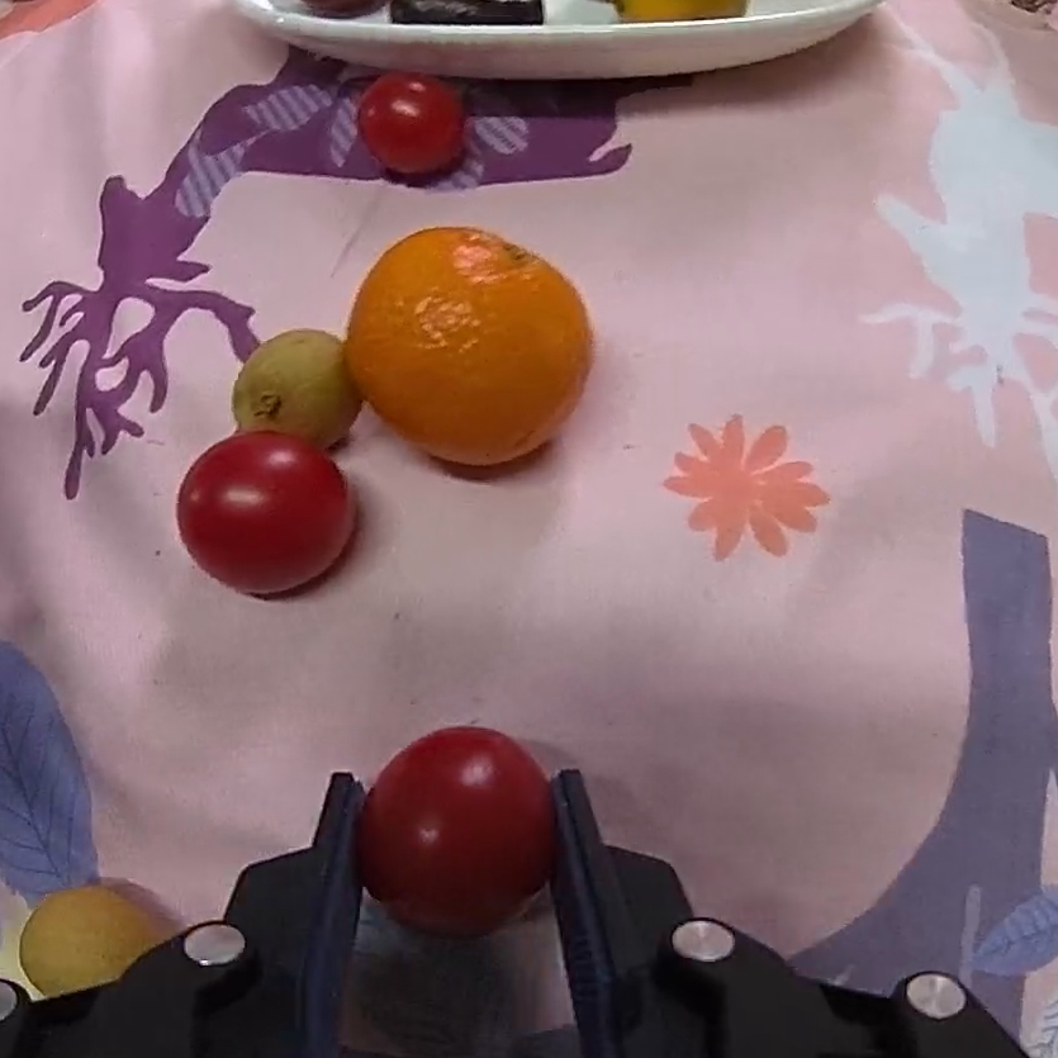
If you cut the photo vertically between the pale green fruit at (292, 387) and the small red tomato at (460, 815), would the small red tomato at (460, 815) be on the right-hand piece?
Yes
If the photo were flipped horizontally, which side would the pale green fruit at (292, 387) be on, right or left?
Right
